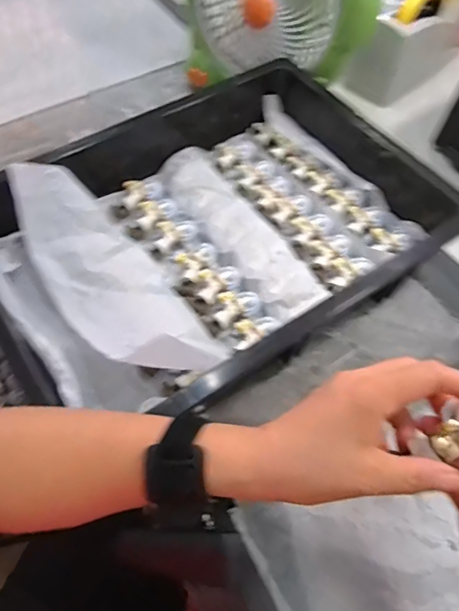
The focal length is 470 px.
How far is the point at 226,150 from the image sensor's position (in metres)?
0.566

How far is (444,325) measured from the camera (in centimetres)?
50.2

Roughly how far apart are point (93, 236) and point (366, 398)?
1.015ft

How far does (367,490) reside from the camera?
264 mm

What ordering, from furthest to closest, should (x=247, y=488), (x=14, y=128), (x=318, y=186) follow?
(x=14, y=128)
(x=318, y=186)
(x=247, y=488)

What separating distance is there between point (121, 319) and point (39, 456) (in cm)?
16.3

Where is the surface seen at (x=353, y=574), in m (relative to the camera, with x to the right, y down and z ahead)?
(0.097, 0.213, 0.375)

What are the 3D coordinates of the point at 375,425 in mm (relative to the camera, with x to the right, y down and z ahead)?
(79, 65, 261)

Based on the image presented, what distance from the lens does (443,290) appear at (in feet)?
1.723

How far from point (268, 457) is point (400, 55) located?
56.2cm

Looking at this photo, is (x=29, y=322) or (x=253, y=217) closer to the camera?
(x=29, y=322)

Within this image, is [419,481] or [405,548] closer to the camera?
[419,481]

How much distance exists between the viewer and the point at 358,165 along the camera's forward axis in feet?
1.948

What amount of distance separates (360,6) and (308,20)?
6.1cm

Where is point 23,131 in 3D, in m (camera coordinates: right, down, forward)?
(-0.277, -0.233, 0.620)

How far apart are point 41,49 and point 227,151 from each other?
332 millimetres

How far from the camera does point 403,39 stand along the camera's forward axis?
602mm

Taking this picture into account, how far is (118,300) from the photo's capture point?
0.429 meters

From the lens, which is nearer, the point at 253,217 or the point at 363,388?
the point at 363,388

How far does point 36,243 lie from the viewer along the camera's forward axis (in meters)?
0.452

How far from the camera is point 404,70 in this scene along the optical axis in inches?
25.38

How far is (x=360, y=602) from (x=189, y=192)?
0.419 m

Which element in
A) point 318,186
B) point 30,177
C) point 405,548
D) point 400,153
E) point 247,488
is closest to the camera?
point 247,488
